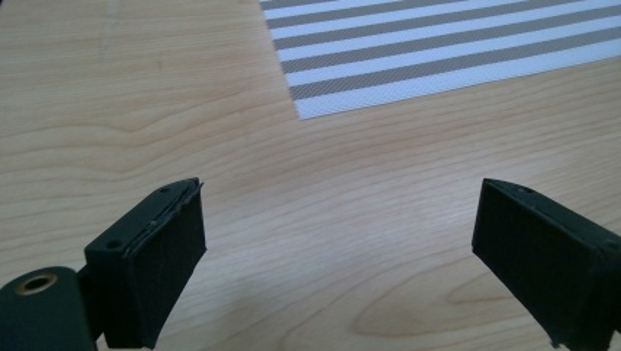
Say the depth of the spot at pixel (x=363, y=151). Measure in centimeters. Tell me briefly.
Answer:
Along the camera's viewing axis, the spot at pixel (x=363, y=151) is 16.2 centimetres out.
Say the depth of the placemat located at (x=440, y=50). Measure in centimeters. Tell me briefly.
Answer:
Along the camera's viewing axis, the placemat located at (x=440, y=50) is 20.4 centimetres out.
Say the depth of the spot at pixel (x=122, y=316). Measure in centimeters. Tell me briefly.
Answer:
Along the camera's viewing axis, the spot at pixel (x=122, y=316) is 6.3 centimetres out.
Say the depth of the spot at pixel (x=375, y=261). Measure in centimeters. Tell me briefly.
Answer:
Along the camera's viewing axis, the spot at pixel (x=375, y=261) is 13.4 centimetres out.
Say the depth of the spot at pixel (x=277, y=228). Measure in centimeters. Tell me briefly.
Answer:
Along the camera's viewing axis, the spot at pixel (x=277, y=228) is 14.1 centimetres out.
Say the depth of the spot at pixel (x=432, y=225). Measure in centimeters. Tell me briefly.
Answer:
Along the camera's viewing axis, the spot at pixel (x=432, y=225) is 14.2 centimetres out.
